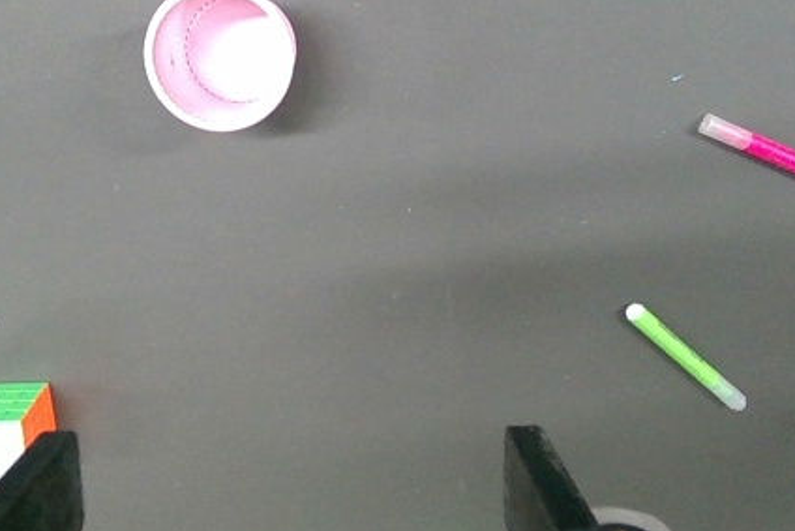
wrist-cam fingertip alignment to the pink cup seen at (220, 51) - left: 0.079 meters, then up: 0.139 meters
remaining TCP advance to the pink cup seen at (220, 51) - 0.378 meters
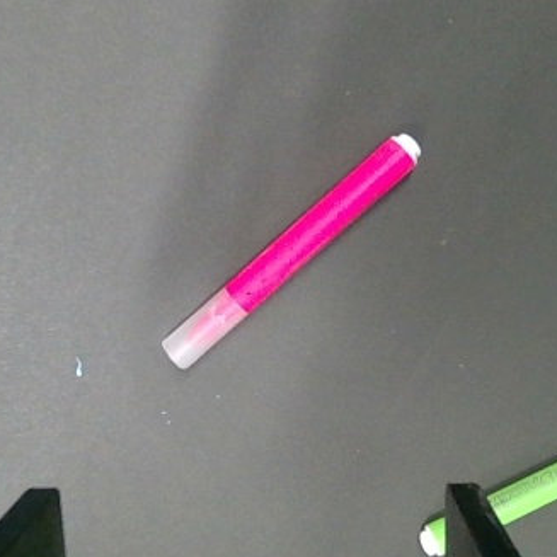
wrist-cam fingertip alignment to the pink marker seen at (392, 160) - right: 0.048 meters, then up: 0.101 meters
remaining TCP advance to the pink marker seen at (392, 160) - 0.110 meters
